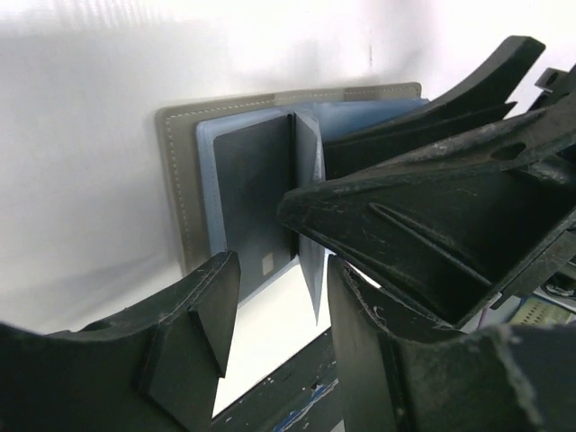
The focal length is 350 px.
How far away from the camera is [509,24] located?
12.07 inches

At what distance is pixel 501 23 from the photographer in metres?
0.297

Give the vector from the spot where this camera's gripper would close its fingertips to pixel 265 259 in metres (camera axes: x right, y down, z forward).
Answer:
(-0.010, 0.006, 0.043)

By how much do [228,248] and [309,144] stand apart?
63 millimetres

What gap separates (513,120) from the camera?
0.386 ft

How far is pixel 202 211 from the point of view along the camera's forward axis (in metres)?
0.163

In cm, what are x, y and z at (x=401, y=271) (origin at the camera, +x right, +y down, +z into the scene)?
(4.3, 2.0, 13.8)

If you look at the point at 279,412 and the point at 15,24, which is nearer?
the point at 15,24

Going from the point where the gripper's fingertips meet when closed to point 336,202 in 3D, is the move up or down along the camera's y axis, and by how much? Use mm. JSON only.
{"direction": "up", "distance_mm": 22}

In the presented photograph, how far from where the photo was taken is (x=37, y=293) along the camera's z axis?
0.129 m

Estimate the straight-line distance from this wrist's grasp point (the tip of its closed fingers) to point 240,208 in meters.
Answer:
0.035

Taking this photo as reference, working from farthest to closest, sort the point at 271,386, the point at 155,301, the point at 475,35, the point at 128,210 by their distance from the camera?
the point at 475,35, the point at 271,386, the point at 128,210, the point at 155,301

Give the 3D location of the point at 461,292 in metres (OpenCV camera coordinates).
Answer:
(0.064, 0.028, 0.131)

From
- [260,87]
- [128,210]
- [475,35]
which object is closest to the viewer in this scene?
[128,210]

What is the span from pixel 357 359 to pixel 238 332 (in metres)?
0.154

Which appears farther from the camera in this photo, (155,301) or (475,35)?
(475,35)

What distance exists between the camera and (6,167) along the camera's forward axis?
111 mm

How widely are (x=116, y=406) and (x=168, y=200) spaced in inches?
4.21

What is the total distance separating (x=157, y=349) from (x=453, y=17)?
0.930 ft

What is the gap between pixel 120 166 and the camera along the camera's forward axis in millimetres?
133

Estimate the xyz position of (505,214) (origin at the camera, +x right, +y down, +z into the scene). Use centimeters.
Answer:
(7.4, -0.2, 12.1)

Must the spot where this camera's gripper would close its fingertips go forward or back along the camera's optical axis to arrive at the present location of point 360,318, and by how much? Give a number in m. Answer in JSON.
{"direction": "back", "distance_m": 0.069}

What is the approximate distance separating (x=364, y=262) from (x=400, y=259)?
14mm

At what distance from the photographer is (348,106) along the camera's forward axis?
0.190 meters

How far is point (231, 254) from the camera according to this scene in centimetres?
13.6

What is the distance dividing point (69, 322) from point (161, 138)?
8.3 cm
